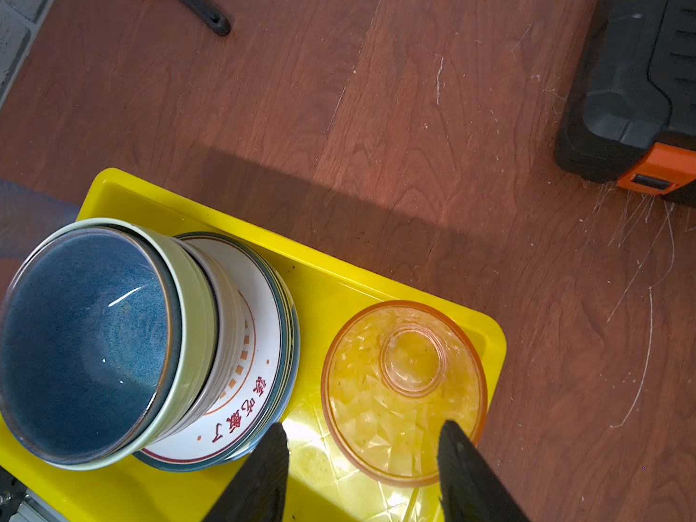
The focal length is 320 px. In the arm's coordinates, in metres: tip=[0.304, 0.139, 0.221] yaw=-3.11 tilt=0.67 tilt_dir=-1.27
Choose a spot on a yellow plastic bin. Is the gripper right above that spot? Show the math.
Yellow plastic bin: pixel (140, 506)
Where the gripper would land: (386, 389)
Offset right in the image ~ -0.209 m
Offset up in the image ~ -0.105 m
Image right, in the arm's axes = (cos(yaw), sin(yaw)) = (cos(-3.11), sin(-3.11)) = (-1.000, -0.032)
Image up, in the arm's axes = (-sin(yaw), cos(yaw)) = (0.032, -1.000)
Move = offset right * image right + offset up * image up = -0.209 * (-1.000, -0.032) + (-0.105) * (0.032, -1.000) = (0.206, 0.112) m
Target = tip + move = (0.304, 0.139) + (0.206, 0.112) = (0.510, 0.251) m
Distance to move = sqrt(0.206**2 + 0.112**2) = 0.234 m
Lined up (within 0.02 m)? 0.234 >= 0.02, so no
